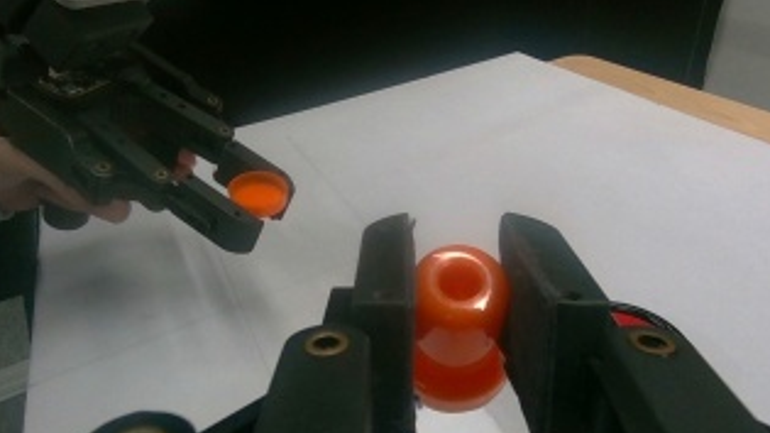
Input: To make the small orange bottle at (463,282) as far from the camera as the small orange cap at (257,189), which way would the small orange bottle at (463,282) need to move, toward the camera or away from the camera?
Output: Away from the camera.
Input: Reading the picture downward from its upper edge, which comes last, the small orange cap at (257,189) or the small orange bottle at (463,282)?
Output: The small orange bottle.
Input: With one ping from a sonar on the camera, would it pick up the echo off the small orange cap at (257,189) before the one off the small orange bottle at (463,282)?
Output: No.
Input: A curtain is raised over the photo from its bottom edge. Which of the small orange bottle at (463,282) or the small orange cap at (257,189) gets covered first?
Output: The small orange bottle.
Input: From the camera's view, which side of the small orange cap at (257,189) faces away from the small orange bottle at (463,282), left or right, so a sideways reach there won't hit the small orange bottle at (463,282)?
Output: Left.
